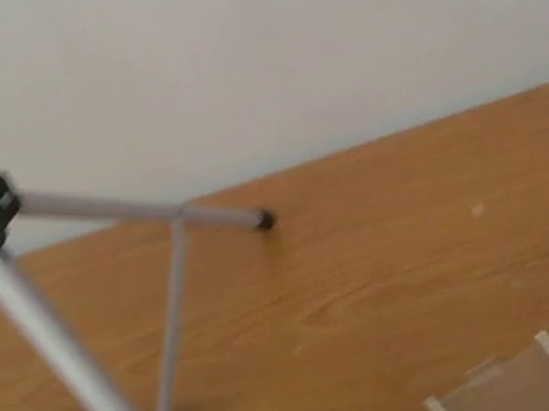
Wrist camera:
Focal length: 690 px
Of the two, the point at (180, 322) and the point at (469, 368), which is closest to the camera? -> the point at (469, 368)
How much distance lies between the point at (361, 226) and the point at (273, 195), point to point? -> about 10.6 cm
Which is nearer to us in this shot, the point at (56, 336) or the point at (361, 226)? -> the point at (56, 336)
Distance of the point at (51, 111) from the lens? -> about 62.9 cm
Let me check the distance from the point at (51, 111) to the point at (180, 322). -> about 23.7 cm
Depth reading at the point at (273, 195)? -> about 63.5 cm
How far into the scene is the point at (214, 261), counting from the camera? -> about 59.6 cm
